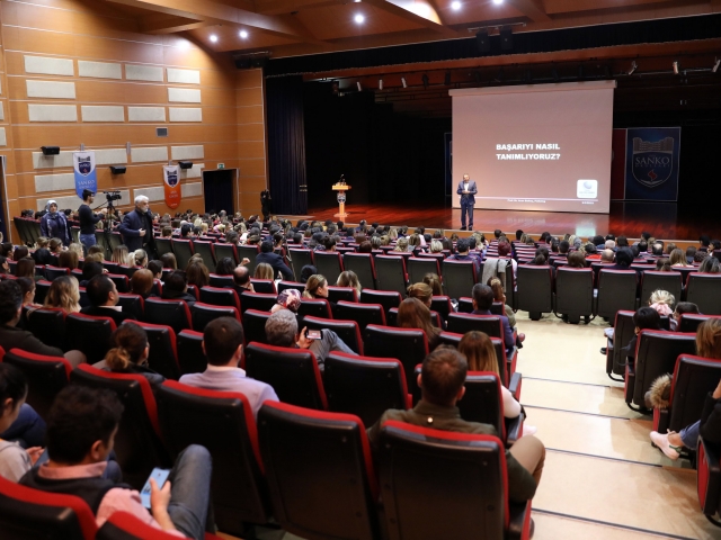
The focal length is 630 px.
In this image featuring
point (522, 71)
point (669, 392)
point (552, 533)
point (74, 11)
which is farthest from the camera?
point (522, 71)

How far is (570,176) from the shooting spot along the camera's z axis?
17.1 metres

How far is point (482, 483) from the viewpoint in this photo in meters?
2.05

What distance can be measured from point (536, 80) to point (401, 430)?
16407mm

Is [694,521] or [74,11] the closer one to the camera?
[694,521]

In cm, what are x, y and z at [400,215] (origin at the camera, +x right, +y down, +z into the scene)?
(114, -157, 1809)

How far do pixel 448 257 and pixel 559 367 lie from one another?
2989 mm

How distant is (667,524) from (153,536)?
2.56 m

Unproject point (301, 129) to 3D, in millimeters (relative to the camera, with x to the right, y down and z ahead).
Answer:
(-1742, -4113, 18334)

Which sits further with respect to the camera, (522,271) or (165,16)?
(165,16)

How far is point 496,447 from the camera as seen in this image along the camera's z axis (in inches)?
78.7

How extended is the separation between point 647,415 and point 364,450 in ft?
9.73

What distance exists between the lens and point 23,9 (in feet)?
42.5

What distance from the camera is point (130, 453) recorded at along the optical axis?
2.70 metres

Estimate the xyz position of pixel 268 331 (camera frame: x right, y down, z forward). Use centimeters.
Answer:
(-51, 34, 344)

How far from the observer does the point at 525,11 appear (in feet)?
40.9

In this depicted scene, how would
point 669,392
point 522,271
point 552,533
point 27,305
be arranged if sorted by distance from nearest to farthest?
point 552,533 → point 669,392 → point 27,305 → point 522,271

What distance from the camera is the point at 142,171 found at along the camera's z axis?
52.5 ft

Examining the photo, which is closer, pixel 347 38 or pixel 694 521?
pixel 694 521

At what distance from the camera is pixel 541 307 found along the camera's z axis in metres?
7.47

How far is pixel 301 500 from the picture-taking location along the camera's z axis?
241 cm

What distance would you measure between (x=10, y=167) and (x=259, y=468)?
12.9 metres

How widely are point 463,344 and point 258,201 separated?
16.5 metres
